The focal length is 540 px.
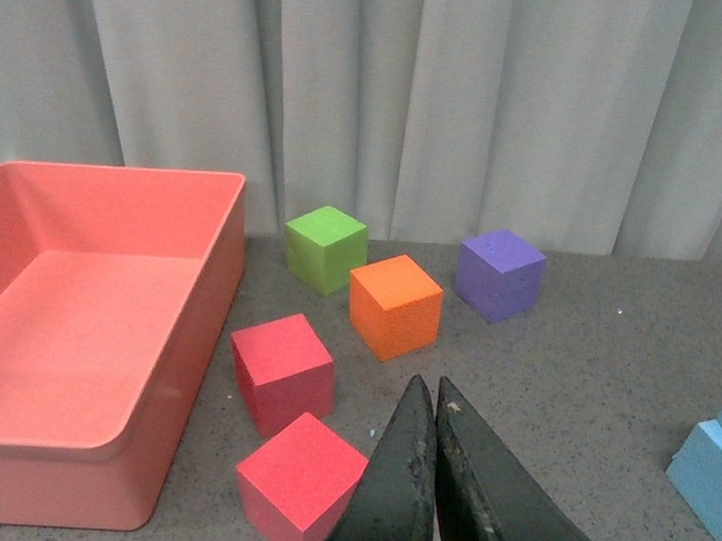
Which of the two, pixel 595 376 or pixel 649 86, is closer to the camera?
pixel 595 376

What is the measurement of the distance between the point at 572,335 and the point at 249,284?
33.0cm

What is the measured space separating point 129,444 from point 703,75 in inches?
23.98

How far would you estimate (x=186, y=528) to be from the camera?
0.34 metres

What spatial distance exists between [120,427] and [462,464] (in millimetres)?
255

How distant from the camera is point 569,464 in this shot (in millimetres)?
393

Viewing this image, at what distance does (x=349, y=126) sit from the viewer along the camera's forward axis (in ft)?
1.88

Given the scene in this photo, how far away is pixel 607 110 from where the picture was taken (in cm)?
54.5

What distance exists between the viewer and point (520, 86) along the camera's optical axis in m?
0.56

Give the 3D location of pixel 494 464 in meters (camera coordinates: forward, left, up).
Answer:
(0.074, -0.019, -0.027)

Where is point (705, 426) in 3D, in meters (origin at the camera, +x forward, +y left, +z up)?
(0.351, -0.231, -0.105)

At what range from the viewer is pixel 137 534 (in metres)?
0.34

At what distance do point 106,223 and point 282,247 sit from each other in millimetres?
187

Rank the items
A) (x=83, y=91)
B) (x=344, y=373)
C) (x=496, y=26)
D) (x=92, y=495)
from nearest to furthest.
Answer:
(x=92, y=495) → (x=344, y=373) → (x=496, y=26) → (x=83, y=91)

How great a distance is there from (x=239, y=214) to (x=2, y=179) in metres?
0.24

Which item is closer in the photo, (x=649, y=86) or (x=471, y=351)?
(x=471, y=351)

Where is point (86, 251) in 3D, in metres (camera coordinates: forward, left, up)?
(0.598, 0.301, 0.020)

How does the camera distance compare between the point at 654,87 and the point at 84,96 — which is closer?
the point at 654,87

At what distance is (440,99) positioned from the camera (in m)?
0.54

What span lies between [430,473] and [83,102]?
63.3cm

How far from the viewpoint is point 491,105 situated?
1.812ft

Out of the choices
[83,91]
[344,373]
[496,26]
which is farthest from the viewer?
[83,91]

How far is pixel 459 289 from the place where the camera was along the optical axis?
56.1 centimetres
